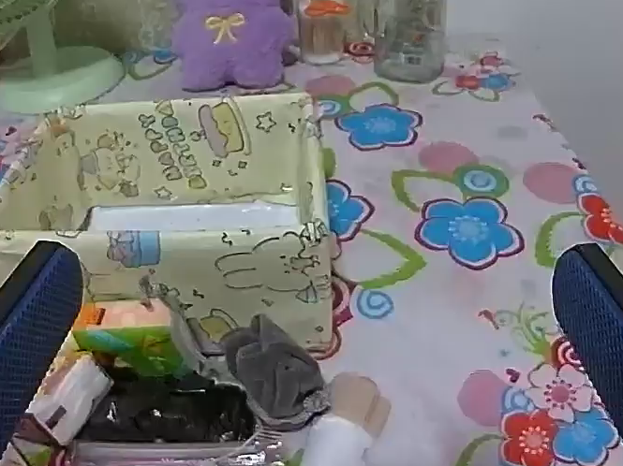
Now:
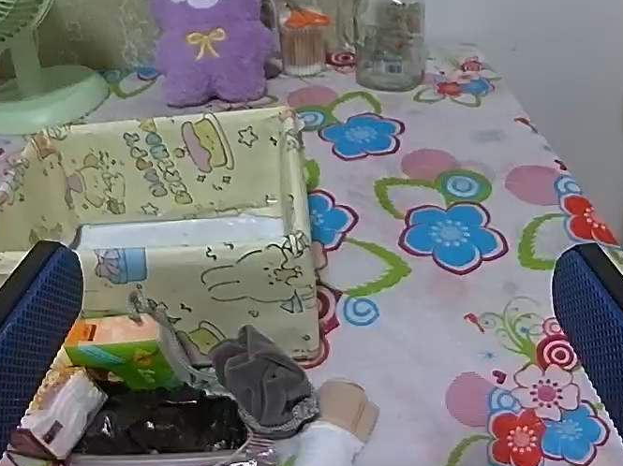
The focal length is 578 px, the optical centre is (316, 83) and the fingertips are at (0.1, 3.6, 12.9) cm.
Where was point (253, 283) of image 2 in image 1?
[269, 272]
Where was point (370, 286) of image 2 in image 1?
[385, 279]
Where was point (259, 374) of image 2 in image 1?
[272, 365]
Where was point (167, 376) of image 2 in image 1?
[176, 364]
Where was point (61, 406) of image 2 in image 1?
[66, 391]
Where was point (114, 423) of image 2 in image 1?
[120, 410]
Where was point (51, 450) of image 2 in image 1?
[54, 436]
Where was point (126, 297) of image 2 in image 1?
[138, 281]
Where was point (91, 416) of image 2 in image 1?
[96, 402]
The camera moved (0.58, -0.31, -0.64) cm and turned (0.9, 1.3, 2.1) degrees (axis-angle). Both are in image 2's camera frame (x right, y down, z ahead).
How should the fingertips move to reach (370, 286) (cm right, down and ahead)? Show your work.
In image 1: (385, 279)
Lens distortion: small
Without the rotation = (385, 279) rotated by (-0.9, -1.3, -2.1) degrees = (379, 286)
Parallax in x = 379 - 370 = 9 px, too small to triangulate
Estimated depth ~ 37.4 cm
Right of the camera ~ 3.7 cm
Down from the camera ~ 13.8 cm
From the fingertips = (right, down, depth) - fingertips = (3.7, 13.8, 37.4) - (0.1, 3.6, 12.9) = (3.6, 10.2, 24.5) cm
Between the fingers? no
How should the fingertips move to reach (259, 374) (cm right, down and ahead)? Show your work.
In image 1: (272, 365)
Lens distortion: too large to triangulate
Estimated depth ~ 25.0 cm
Right of the camera ~ -2.7 cm
Down from the camera ~ 13.9 cm
From the fingertips = (right, down, depth) - fingertips = (-2.7, 13.9, 25.0) - (0.1, 3.6, 12.9) = (-2.8, 10.3, 12.1) cm
Between the fingers? no
